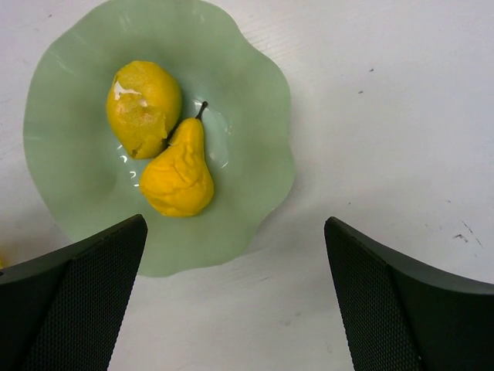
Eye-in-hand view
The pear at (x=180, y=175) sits 24.6 cm from the camera.
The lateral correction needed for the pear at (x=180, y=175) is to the left.
